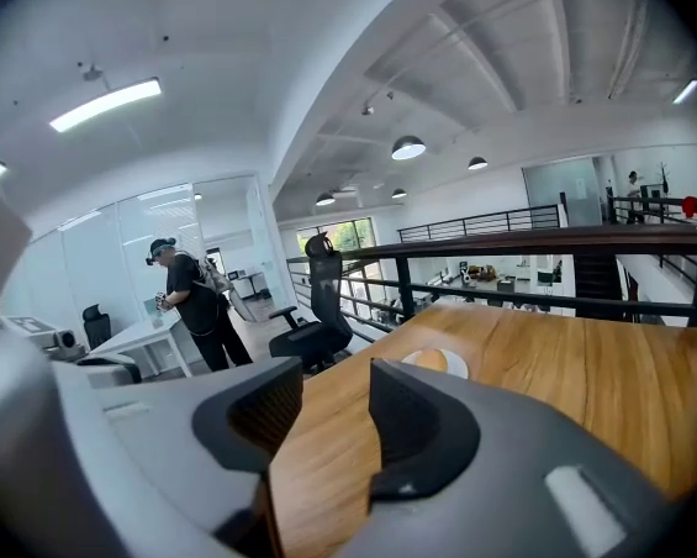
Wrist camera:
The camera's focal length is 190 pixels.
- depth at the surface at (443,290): 83.9 cm
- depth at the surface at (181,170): 174.9 cm
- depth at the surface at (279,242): 263.0 cm
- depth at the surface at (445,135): 401.5 cm
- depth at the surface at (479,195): 476.1 cm
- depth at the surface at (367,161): 521.8 cm
